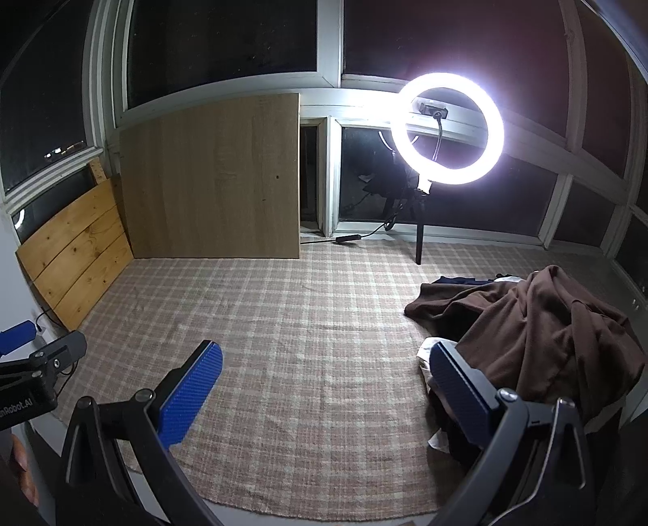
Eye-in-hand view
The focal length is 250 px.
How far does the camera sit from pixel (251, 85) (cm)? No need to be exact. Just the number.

47

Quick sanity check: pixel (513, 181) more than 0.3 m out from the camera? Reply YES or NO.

YES

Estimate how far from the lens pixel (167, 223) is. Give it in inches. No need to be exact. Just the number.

23

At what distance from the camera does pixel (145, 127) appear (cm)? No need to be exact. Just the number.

46

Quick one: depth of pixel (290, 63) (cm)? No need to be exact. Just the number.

46

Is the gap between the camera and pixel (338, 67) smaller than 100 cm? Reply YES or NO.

YES

